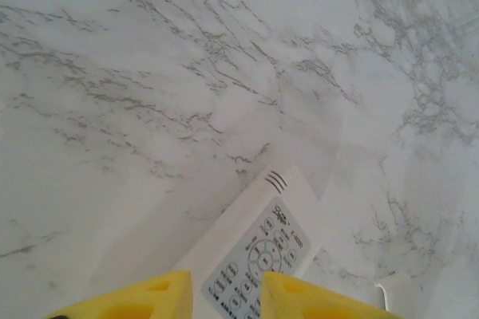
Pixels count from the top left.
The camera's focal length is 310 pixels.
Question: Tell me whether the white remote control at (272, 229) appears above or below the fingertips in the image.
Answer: The white remote control at (272, 229) appears above the fingertips in the image.

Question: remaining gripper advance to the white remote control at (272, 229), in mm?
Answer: The along-axis distance from the fingertips to the white remote control at (272, 229) works out to 55 millimetres.

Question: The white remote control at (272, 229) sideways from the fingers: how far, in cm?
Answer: To line the gripper up with the white remote control at (272, 229), it needs to move 2.1 centimetres to the right.

